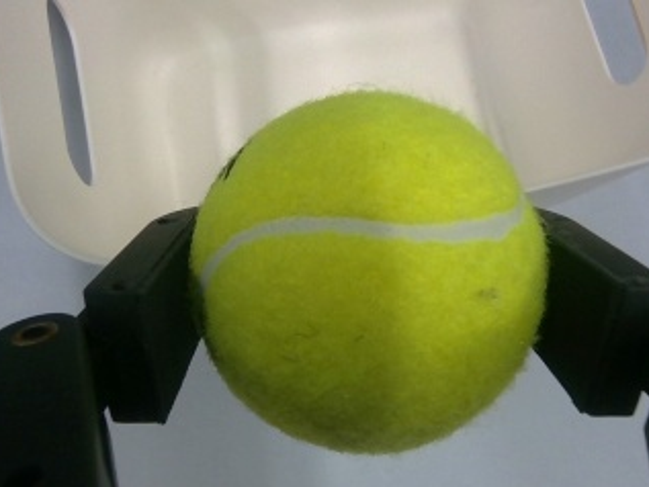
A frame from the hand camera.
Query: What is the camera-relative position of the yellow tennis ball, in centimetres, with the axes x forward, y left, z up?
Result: 6.4, -0.6, -0.4
